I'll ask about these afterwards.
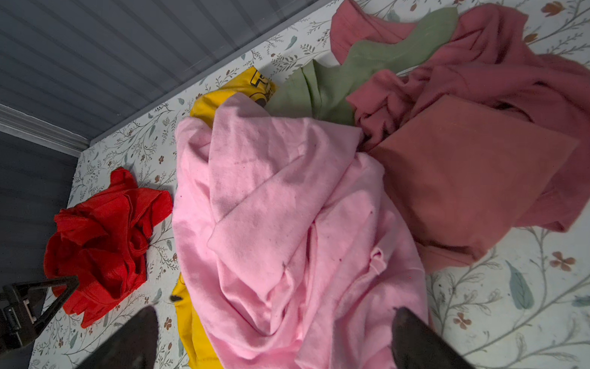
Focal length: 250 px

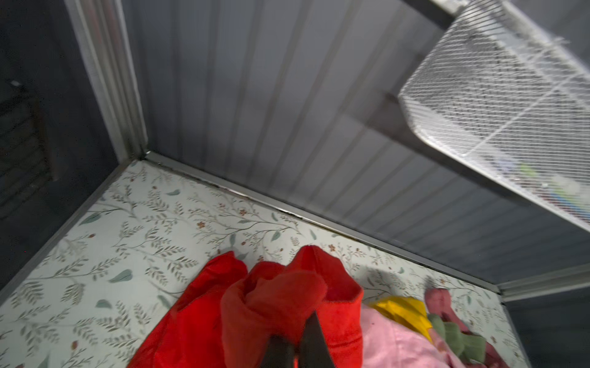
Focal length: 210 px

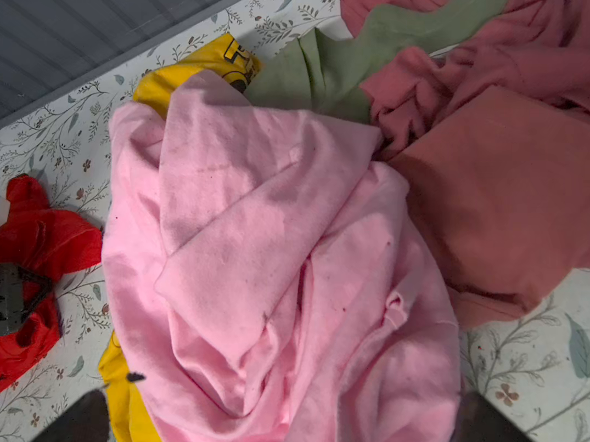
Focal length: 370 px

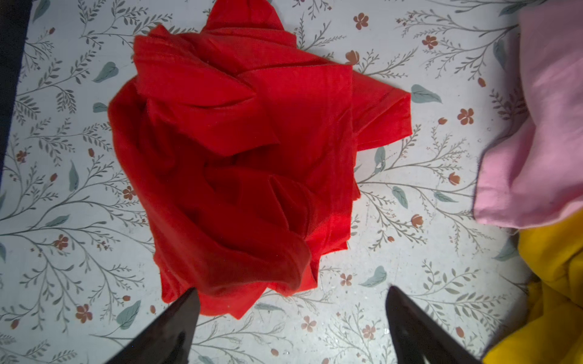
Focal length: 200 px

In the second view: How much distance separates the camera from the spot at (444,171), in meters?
0.418m.

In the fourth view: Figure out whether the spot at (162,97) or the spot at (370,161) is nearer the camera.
The spot at (162,97).

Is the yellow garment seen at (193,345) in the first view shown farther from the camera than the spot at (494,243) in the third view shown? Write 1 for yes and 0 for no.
1

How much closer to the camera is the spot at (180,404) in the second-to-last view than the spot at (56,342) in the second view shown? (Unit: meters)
0.052m.

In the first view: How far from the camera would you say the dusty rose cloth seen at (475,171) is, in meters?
0.203m.

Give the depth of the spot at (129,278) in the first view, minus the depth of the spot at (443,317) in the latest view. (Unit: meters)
0.222m.

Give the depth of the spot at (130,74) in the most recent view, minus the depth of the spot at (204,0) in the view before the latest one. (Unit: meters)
-0.274m.

